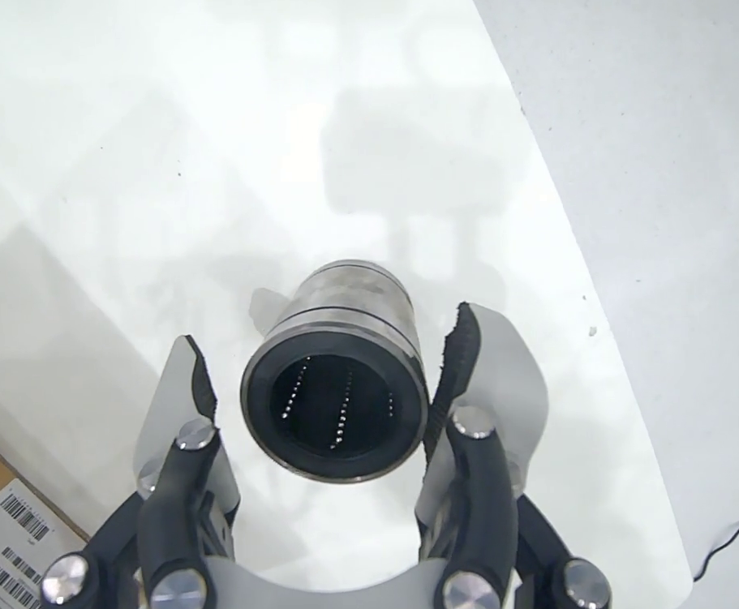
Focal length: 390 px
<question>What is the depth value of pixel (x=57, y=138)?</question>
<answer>About 14.4 cm.</answer>
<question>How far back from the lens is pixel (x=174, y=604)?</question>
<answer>About 5.0 cm.</answer>
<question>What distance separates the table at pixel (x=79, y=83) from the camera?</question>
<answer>About 13.6 cm.</answer>
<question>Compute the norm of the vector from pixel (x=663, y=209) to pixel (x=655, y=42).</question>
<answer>About 26.9 cm.</answer>
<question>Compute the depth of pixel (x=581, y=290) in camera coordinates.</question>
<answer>About 15.2 cm.</answer>
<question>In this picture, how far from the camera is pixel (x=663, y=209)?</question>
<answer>About 70.6 cm.</answer>
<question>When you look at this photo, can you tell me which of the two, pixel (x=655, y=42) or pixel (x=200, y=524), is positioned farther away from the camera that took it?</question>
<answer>Pixel (x=655, y=42).</answer>
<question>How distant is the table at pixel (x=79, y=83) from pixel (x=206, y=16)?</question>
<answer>About 5.6 cm.</answer>
